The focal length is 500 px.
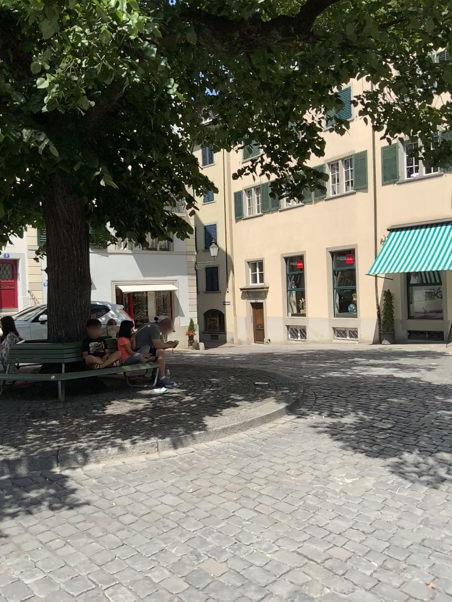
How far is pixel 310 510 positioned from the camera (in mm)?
3248

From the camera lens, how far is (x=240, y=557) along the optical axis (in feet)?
8.96

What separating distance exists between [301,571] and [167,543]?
78 cm

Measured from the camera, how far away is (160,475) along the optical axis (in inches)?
152

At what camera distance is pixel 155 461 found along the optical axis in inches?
163

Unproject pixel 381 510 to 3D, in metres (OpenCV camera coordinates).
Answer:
(0.99, 1.36, 3.23)

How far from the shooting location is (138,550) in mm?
2818

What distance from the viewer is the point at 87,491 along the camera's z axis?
3.62m

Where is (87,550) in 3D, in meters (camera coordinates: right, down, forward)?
(-0.79, 1.42, 2.83)

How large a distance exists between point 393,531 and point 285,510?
669 millimetres

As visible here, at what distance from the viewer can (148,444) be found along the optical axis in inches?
179

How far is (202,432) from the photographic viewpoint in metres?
4.88

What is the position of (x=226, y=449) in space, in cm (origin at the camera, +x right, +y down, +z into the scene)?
(-1, 131, 439)

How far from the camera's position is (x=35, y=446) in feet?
14.9
